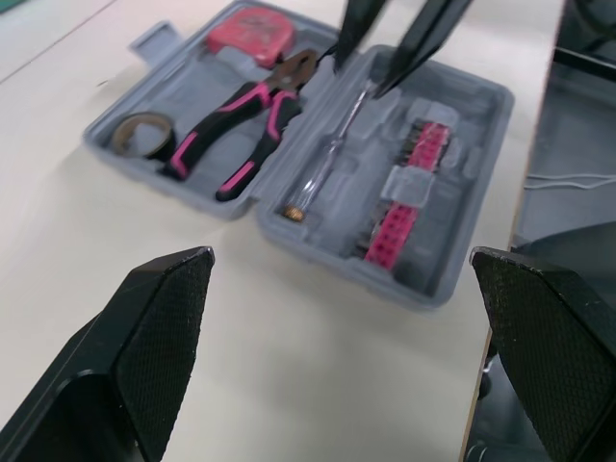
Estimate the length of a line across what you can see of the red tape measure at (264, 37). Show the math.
True size ≈ 6.2 cm
Edge pixels: (219, 24), (292, 46)
Size in pixels = √((292 - 219)² + (46 - 24)²) = 76 px
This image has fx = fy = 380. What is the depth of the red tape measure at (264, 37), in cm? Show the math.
Distance from the camera = focal length × true size / size in pixels = 380 × 6.2 / 76 = 31.0 cm
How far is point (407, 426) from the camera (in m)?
0.184
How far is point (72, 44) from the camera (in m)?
0.318
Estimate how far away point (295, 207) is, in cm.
23.2
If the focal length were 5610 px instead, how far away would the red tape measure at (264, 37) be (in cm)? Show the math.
Distance from the camera = focal length × true size / size in pixels = 5610 × 6.2 / 76 = 457.7 cm
